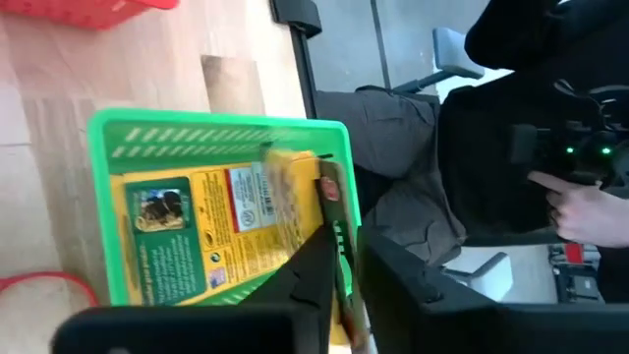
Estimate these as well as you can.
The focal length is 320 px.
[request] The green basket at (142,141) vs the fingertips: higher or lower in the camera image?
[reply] Higher.
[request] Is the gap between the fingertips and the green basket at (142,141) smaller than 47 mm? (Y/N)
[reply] N.
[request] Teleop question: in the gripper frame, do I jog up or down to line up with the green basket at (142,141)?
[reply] Up.
